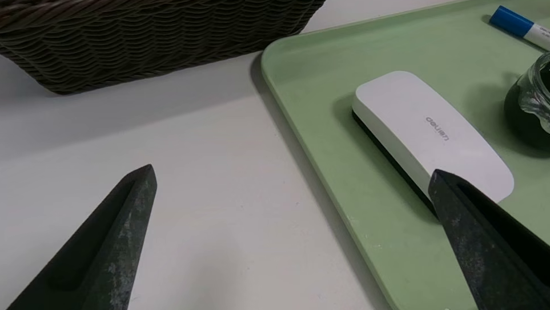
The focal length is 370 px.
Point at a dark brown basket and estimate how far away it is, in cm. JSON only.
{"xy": [92, 34], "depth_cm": 23.8}
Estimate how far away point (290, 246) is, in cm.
25.0
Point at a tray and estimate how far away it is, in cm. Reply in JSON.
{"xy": [439, 43], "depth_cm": 36.2}
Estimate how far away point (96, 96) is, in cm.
29.9
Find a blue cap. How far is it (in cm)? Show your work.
Pixel: (510, 21)
Edge pixels: (494, 13), (528, 30)
Apparent size = √((528 - 494)² + (30 - 13)²) = 38 px
Real size ≈ 3.7 cm
Distance = focal length · real size / apparent size = 370 · 3.7 / 38 = 36.0 cm
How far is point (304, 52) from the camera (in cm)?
34.0
